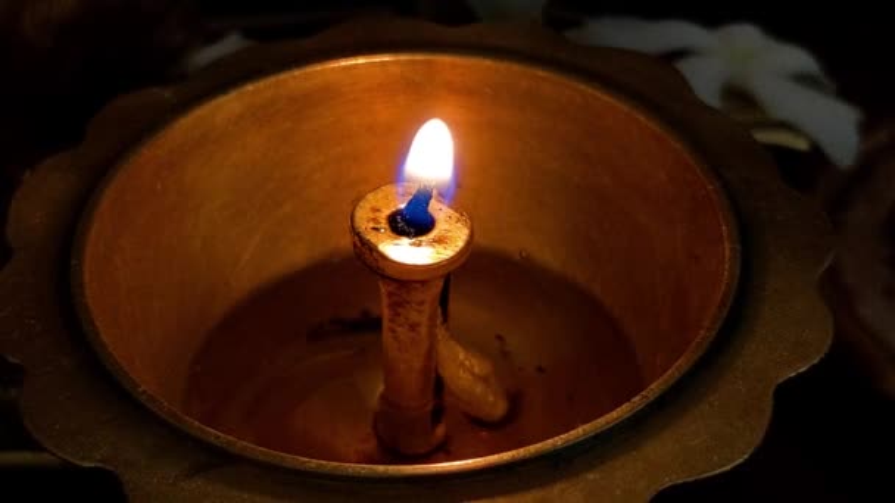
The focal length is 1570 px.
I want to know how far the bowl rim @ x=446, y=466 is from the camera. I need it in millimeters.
191 mm
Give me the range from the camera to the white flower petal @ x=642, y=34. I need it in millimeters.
323 mm
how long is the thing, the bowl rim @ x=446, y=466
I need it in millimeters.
87 mm
